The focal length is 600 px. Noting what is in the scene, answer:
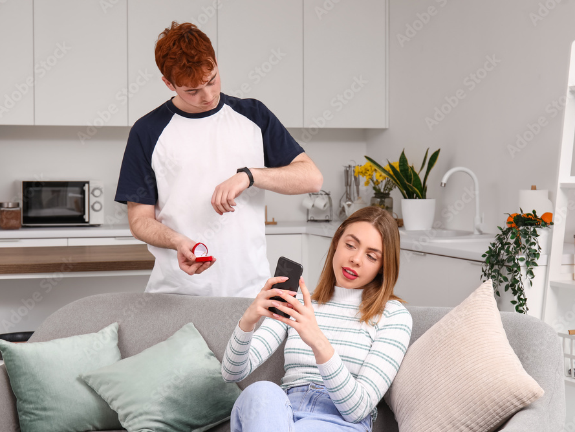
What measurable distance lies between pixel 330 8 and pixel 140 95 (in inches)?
55.6

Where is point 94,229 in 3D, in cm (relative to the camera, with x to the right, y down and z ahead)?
(-117, 8, 362)

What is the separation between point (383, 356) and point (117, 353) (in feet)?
2.66

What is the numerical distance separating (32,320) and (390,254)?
2.68 metres

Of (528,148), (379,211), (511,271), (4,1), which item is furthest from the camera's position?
(4,1)

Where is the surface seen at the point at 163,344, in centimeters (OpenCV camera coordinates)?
(-36, 37, 172)

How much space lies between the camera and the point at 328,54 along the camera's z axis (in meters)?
4.08

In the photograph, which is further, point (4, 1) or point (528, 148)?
point (4, 1)

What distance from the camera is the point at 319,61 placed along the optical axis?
407 cm

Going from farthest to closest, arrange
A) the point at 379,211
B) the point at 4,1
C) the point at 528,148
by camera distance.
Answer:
the point at 4,1, the point at 528,148, the point at 379,211

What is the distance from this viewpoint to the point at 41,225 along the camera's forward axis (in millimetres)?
3727

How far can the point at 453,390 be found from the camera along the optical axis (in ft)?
4.21

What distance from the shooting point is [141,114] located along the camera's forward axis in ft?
12.6

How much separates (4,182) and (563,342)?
3.47 metres

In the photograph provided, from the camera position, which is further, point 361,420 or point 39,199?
point 39,199

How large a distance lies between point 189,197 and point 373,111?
2.71m

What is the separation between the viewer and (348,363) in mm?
1439

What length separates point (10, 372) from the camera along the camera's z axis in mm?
1619

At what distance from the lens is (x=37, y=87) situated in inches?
145

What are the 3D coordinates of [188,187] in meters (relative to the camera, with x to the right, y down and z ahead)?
(-0.29, -0.08, 1.72)

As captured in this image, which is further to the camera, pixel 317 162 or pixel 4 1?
pixel 317 162

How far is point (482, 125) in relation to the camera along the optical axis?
10.5 ft

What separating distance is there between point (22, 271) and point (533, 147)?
231 centimetres
